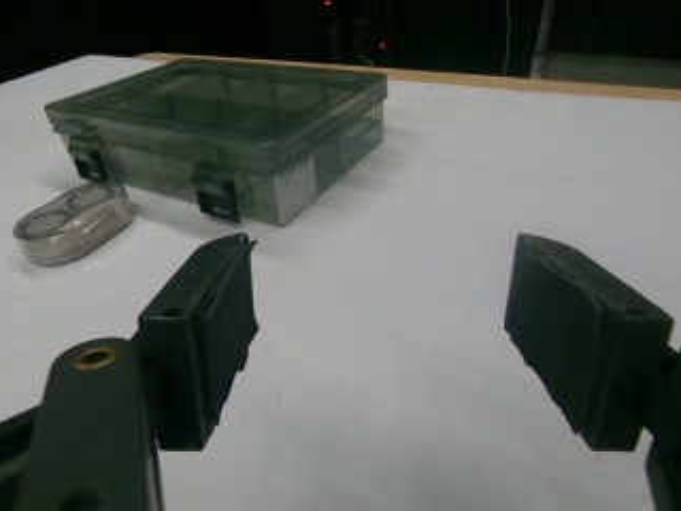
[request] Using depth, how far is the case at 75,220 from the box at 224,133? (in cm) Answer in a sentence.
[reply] Taking depth into account, the case at 75,220 and the box at 224,133 are 9.3 cm apart.
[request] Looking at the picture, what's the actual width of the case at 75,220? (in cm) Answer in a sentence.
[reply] A grasp on the case at 75,220 requires a jaw opening of about 5.9 cm.
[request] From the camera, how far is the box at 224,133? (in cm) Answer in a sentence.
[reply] The box at 224,133 has a depth from the camera of 24.1 cm.
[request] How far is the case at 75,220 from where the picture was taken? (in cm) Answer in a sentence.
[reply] The case at 75,220 appears at a camera distance of 24.7 cm.
